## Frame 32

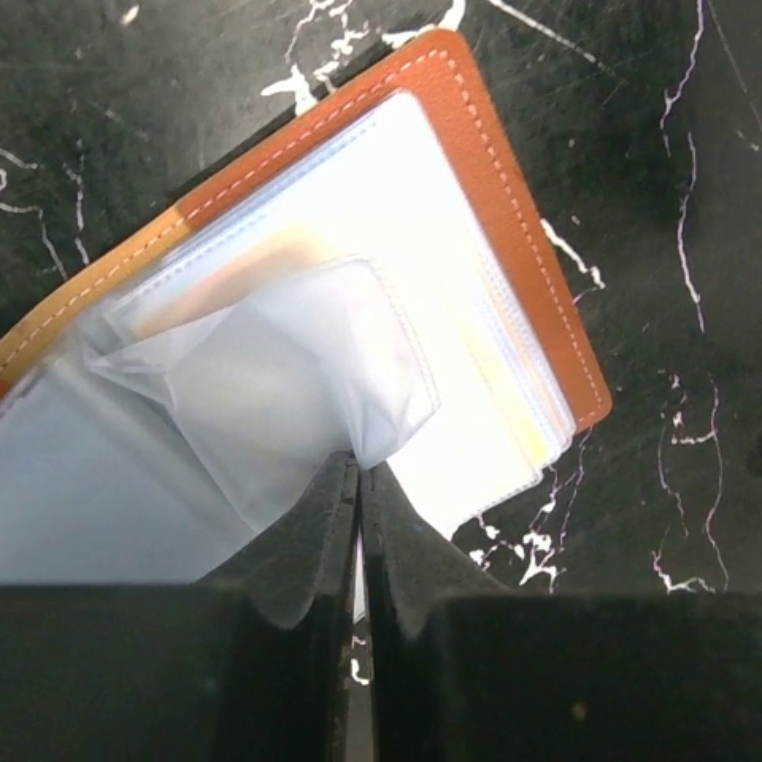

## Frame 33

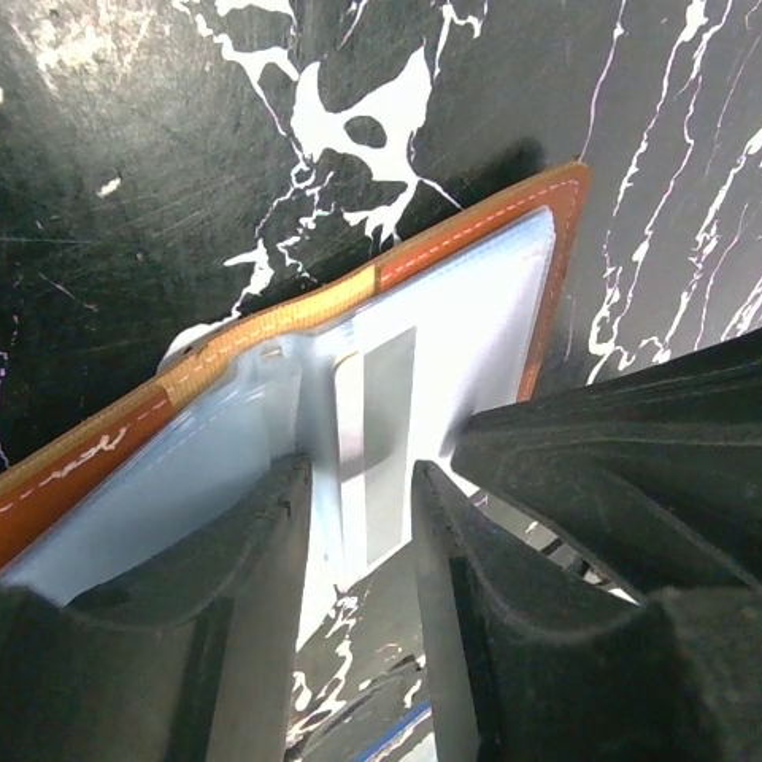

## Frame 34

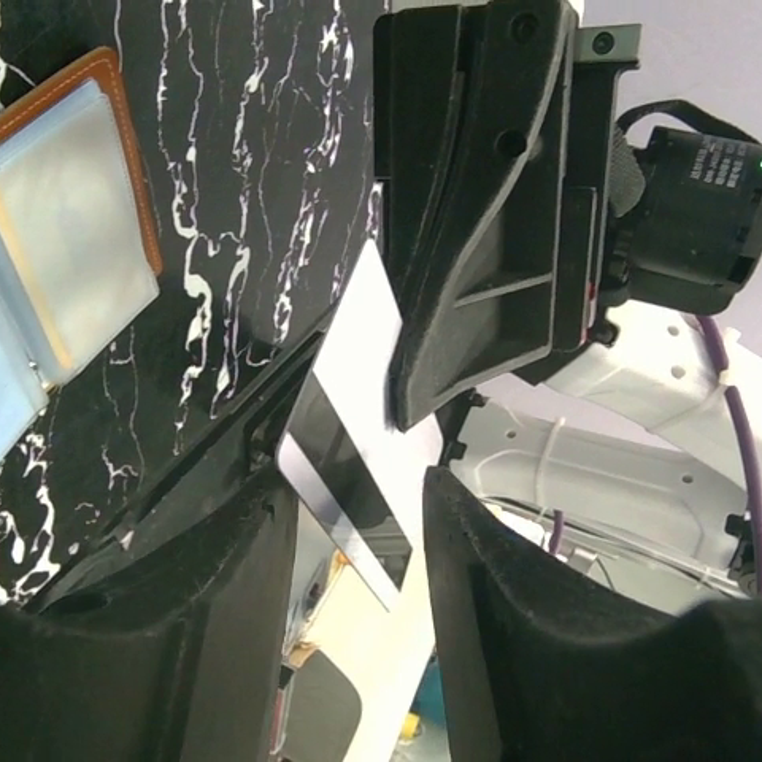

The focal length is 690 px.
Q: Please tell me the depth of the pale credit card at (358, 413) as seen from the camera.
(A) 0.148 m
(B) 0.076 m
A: (A)
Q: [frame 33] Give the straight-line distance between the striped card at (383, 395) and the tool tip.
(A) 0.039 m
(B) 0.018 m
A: (B)
